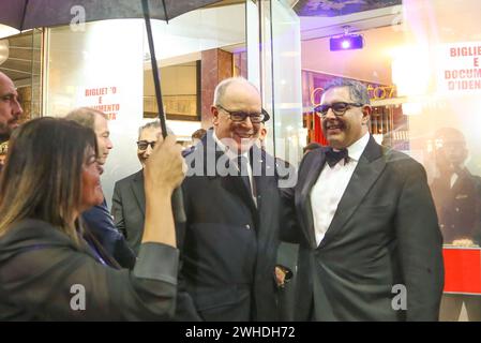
> Compared to 0.21 meters, is the shirt cuff @ (158, 263) wider?
No.
> Length of the eyeglasses @ (243, 115) (longest side) (meters)? Leave out the unit.
0.15
> Which is nearer in depth, the shirt cuff @ (158, 263) or the eyeglasses @ (243, 115)?
shirt cuff
